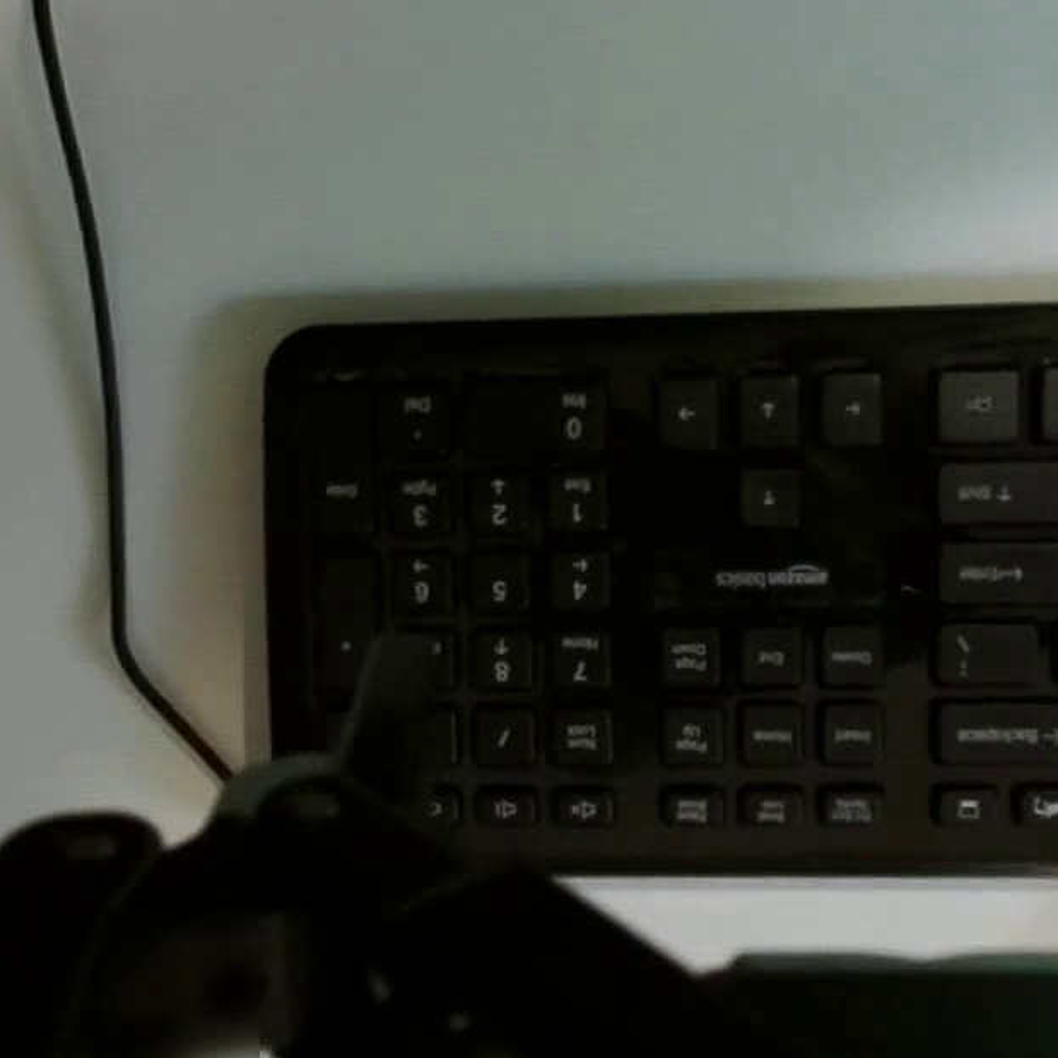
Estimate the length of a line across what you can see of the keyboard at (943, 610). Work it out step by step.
Real span ≈ 13.5 cm
Opposite edges: (935, 307), (951, 873)
Apparent span = sqrt((951 - 935)^2 + (873 - 307)^2) = 566 px
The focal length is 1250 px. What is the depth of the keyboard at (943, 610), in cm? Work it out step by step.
Depth = focal length * real span / apparent span = 1250 * 13.5 / 566 = 29.8 cm
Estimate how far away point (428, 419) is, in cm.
30.2
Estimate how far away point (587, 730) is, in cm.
30.3
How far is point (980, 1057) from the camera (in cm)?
8.6
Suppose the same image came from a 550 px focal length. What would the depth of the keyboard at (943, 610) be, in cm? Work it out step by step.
Depth = focal length * real span / apparent span = 550 * 13.5 / 566 = 13.1 cm
